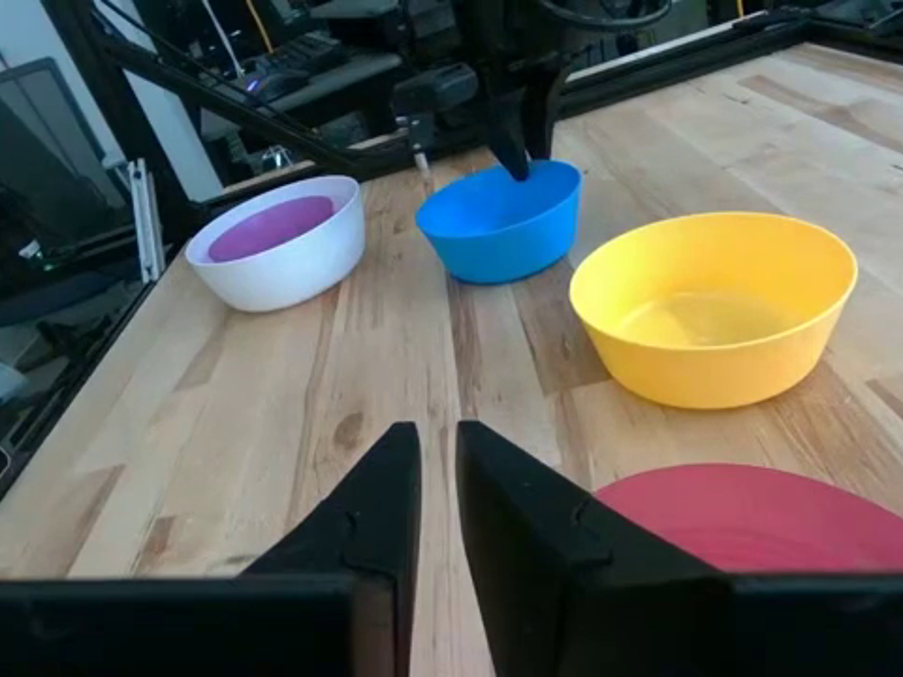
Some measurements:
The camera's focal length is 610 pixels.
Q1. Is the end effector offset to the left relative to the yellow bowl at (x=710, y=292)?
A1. yes

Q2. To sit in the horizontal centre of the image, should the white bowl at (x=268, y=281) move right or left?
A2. right

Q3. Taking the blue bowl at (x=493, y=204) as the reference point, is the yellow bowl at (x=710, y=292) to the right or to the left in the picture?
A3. right

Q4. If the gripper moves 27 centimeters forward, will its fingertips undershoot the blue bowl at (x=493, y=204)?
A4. yes

